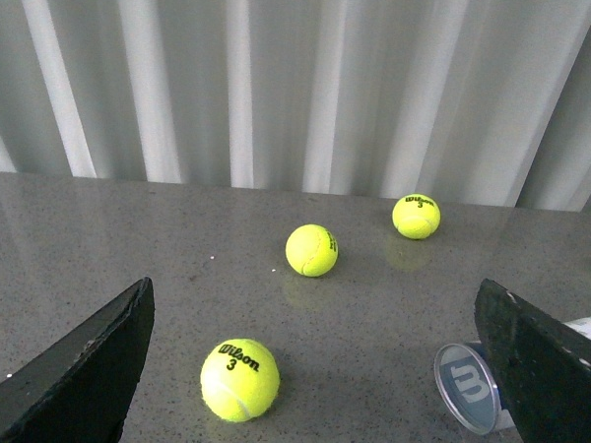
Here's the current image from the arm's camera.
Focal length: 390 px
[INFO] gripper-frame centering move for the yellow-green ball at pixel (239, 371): 38 millimeters left, 202 millimeters down
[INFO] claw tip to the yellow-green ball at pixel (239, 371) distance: 245 millimeters
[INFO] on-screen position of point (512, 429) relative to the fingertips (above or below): below
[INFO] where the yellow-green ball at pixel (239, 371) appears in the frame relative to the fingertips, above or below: below
